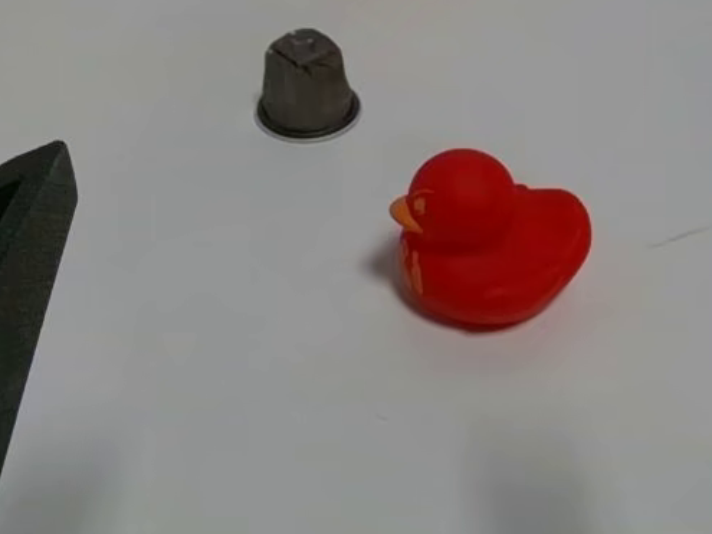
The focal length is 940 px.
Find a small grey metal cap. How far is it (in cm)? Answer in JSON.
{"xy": [307, 82], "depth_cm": 30.5}
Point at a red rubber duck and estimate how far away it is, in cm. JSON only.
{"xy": [494, 241], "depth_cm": 24.5}
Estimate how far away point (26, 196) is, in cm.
10.6
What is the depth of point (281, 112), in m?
0.314
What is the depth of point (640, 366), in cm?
24.1
